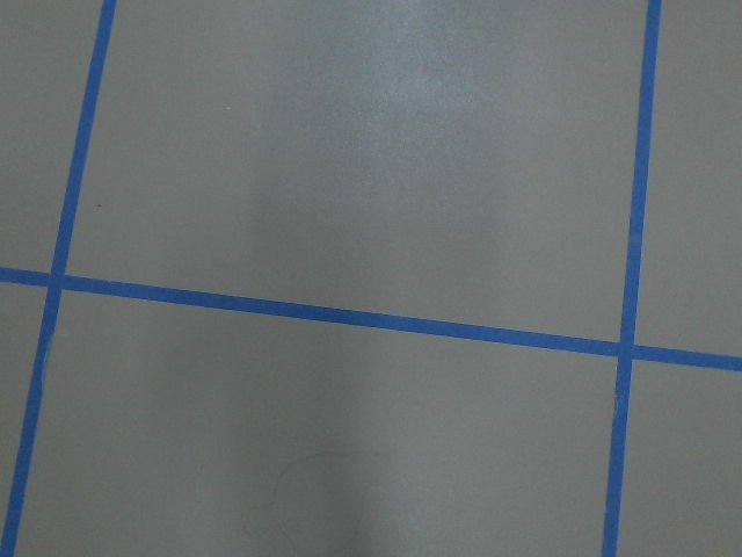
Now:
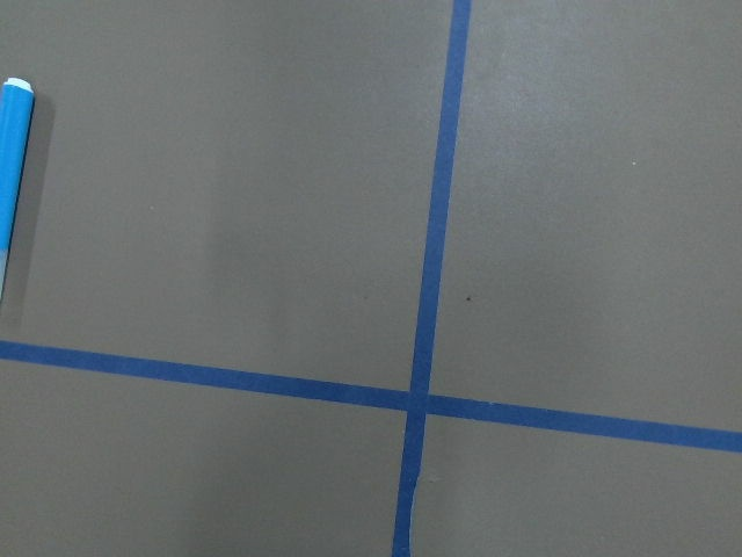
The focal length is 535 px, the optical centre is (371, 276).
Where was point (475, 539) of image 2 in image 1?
[91, 379]
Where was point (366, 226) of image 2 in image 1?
[27, 150]
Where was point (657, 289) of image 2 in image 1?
[238, 200]
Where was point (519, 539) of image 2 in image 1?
[123, 379]
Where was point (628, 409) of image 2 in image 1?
[209, 286]
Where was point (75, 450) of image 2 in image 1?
out of view
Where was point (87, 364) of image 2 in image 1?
out of view
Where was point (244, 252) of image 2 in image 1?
out of view
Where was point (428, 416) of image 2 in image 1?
[63, 290]
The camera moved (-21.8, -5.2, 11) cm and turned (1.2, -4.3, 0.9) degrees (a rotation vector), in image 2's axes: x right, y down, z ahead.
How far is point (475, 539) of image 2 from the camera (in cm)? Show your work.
Same point in image 1: (91, 379)
Lens distortion: small
Without the rotation = (91, 379) rotated by (-1.2, 4.3, -0.9) degrees = (141, 391)
Parallax in x = 141 − 475 = -334 px
Pixels from centre = 141 − 371 = -230 px
Depth = (focal length × move right − pixels from centre × move ahead) ÷ parallax = (535 × (-21.8) − (-230) × 11) ÷ (-334) = (-11663 − (-2530)) ÷ (-334) = -9133 ÷ (-334) = 27.3 cm
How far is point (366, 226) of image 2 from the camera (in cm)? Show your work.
Same point in image 1: (27, 150)
Lens distortion: small
Without the rotation = (27, 150) rotated by (-1.2, 4.3, -0.9) degrees = (81, 172)
Parallax in x = 81 − 366 = -285 px
Pixels from centre = 81 − 371 = -290 px
Depth = (focal length × move right − pixels from centre × move ahead) ÷ parallax = (535 × (-21.8) − (-290) × 11) ÷ (-285) = (-11663 − (-3190)) ÷ (-285) = -8473 ÷ (-285) = 29.7 cm
